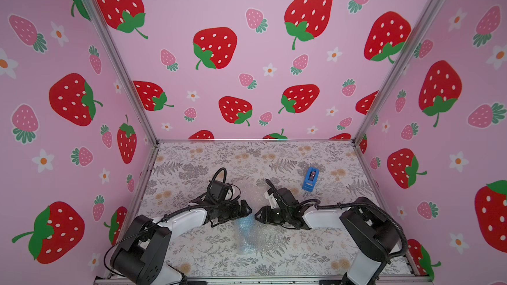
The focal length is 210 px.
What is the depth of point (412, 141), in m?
0.867
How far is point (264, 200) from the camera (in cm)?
98.9
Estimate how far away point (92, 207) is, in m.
0.773
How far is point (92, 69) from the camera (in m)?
0.779
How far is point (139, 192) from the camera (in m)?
1.078
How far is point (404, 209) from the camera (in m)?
0.912
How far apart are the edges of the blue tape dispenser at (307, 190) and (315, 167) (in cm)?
12.8
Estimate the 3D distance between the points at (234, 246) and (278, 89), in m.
0.743
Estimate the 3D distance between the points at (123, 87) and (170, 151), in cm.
38.4
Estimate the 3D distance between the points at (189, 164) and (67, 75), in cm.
60.7
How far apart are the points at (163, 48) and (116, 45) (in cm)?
18.3
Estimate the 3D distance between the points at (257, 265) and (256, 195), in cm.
30.1
